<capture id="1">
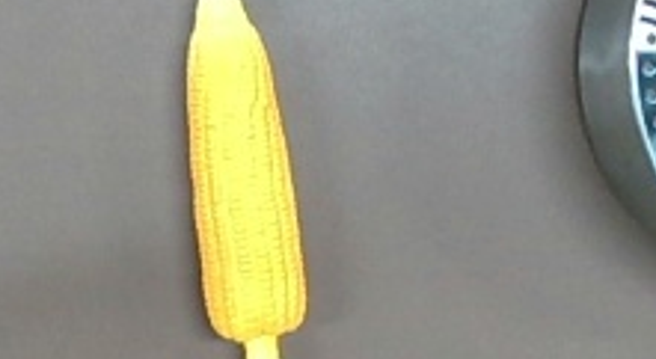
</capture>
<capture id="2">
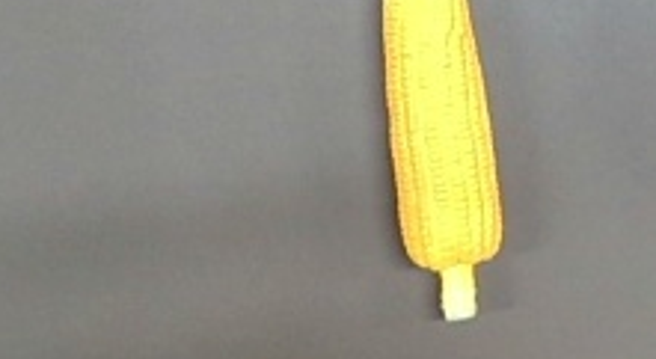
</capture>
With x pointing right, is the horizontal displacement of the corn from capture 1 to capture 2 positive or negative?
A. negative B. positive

B. positive

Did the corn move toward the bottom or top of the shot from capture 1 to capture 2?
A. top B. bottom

A. top

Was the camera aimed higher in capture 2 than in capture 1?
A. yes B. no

B. no

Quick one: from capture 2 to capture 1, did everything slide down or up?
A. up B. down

B. down

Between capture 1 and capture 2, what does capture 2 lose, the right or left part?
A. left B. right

B. right

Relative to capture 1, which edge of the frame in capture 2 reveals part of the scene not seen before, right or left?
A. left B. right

A. left

